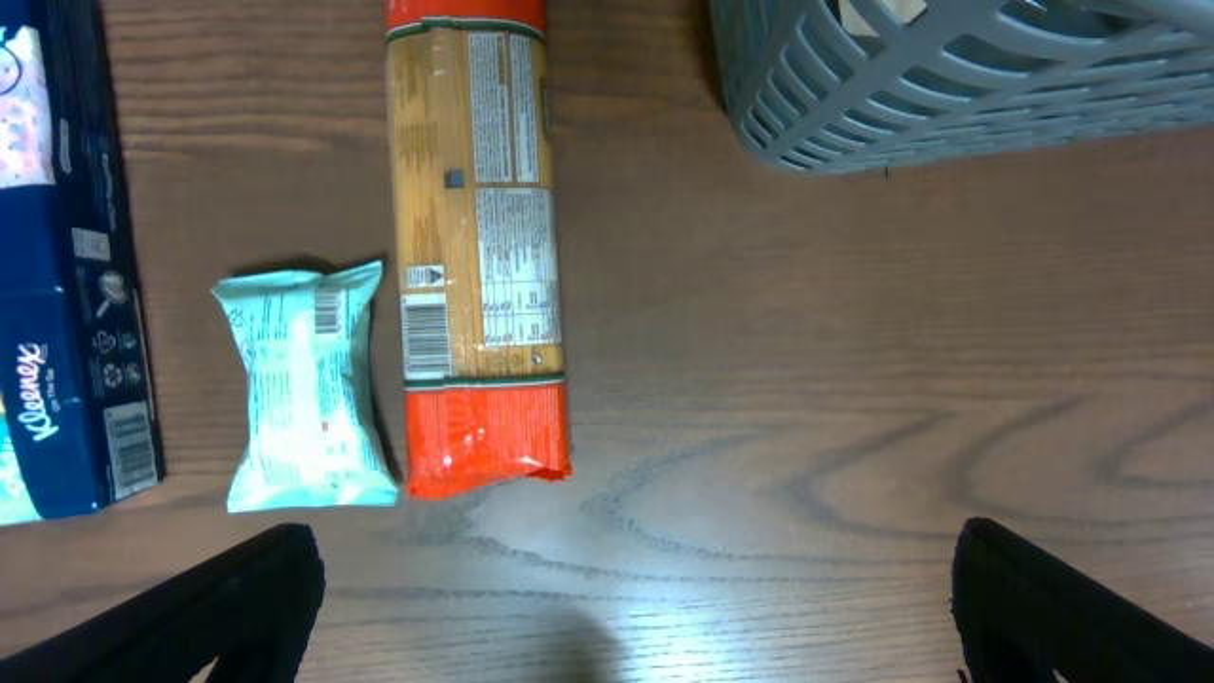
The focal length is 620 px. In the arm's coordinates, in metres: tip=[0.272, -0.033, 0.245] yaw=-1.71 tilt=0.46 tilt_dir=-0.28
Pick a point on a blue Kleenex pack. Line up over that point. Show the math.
Blue Kleenex pack: pixel (55, 285)
Going straight down, the gripper lands at: (576, 401)
Gap right in the image: about -0.241 m
Gap up in the image: about 0.057 m
Image right, in the arm's axes = (cos(yaw), sin(yaw)) = (cos(-1.71), sin(-1.71)) = (-0.139, -0.990)
Image up, in the arm's axes = (-sin(yaw), cos(yaw)) = (0.990, -0.139)
Move = gap right * image right + gap up * image up = -0.241 * (-0.139, -0.990) + 0.057 * (0.990, -0.139) = (0.090, 0.231) m
Goal = tip + move = (0.272, -0.033) + (0.090, 0.231) = (0.362, 0.198) m
Length of the move = sqrt(0.090^2 + 0.231^2) = 0.248 m
Lined up already (within 0.02 m)? 0.248 >= 0.02, so no
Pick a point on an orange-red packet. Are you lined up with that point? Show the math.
Orange-red packet: pixel (475, 247)
Going straight down, the gripper lands at: (576, 401)
Gap right in the image: about -0.053 m
Gap up in the image: about 0.080 m
Image right, in the arm's axes = (cos(yaw), sin(yaw)) = (cos(-1.71), sin(-1.71)) = (-0.139, -0.990)
Image up, in the arm's axes = (-sin(yaw), cos(yaw)) = (0.990, -0.139)
Move = gap right * image right + gap up * image up = -0.053 * (-0.139, -0.990) + 0.080 * (0.990, -0.139) = (0.087, 0.041) m
Goal = tip + move = (0.272, -0.033) + (0.087, 0.041) = (0.359, 0.008) m
Length of the move = sqrt(0.087^2 + 0.041^2) = 0.096 m
Lined up (within 0.02 m)? 0.096 >= 0.02, so no
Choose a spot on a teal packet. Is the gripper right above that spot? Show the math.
Teal packet: pixel (304, 387)
Going straight down, the gripper lands at: (576, 401)
Gap right in the image: about -0.137 m
Gap up in the image: about 0.009 m
Image right, in the arm's axes = (cos(yaw), sin(yaw)) = (cos(-1.71), sin(-1.71)) = (-0.139, -0.990)
Image up, in the arm's axes = (-sin(yaw), cos(yaw)) = (0.990, -0.139)
Move = gap right * image right + gap up * image up = -0.137 * (-0.139, -0.990) + 0.009 * (0.990, -0.139) = (0.028, 0.134) m
Goal = tip + move = (0.272, -0.033) + (0.028, 0.134) = (0.300, 0.101) m
Length of the move = sqrt(0.028^2 + 0.134^2) = 0.137 m
Lined up (within 0.02 m)? 0.137 >= 0.02, so no
